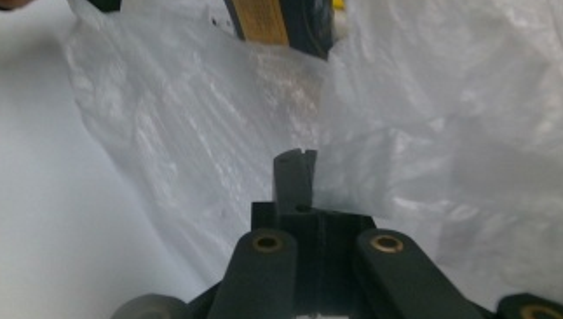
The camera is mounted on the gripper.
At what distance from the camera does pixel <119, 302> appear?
Approx. 175 millimeters
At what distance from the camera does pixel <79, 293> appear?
Approx. 180 millimeters
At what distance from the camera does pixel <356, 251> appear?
Approx. 71 millimeters
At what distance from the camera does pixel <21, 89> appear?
Approx. 287 millimeters
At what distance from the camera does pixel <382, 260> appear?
Approx. 66 millimeters
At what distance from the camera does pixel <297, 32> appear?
Approx. 168 millimeters
